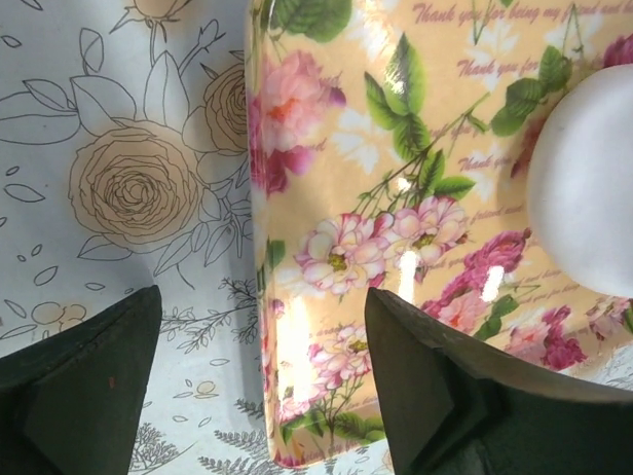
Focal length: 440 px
how far in front of the tool tip is the floral tray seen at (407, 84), along the approach
5.3 centimetres
To center the gripper on the floral tray, go left or right?
Right
If I'm looking through this camera, how far away is the smooth white dough?
16.0 centimetres
